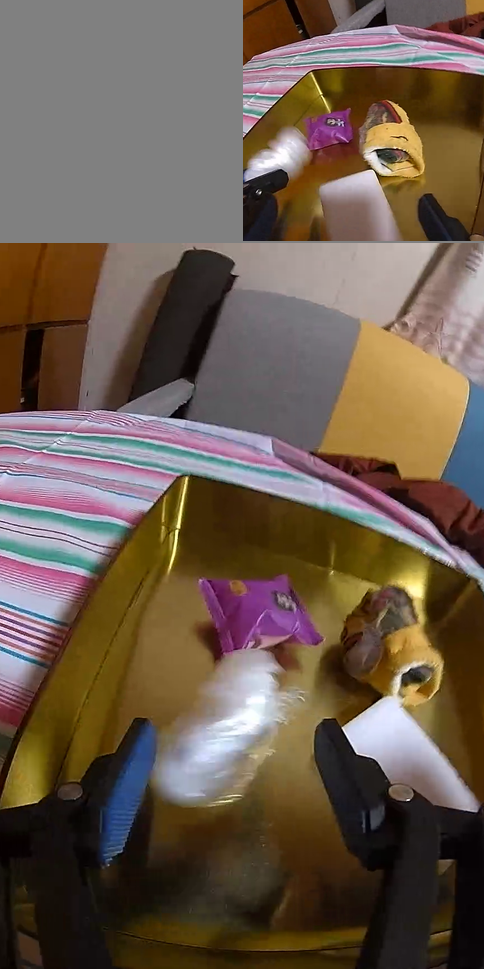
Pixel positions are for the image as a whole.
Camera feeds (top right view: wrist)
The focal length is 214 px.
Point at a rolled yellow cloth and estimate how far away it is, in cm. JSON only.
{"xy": [393, 144], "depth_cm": 18.9}
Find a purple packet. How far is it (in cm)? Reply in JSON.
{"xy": [329, 128], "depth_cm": 25.4}
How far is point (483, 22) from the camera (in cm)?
37.4
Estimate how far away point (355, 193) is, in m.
0.18
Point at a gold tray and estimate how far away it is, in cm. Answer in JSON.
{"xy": [483, 137], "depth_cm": 20.5}
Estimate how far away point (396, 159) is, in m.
0.19
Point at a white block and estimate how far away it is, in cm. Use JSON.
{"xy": [366, 223], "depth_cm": 16.1}
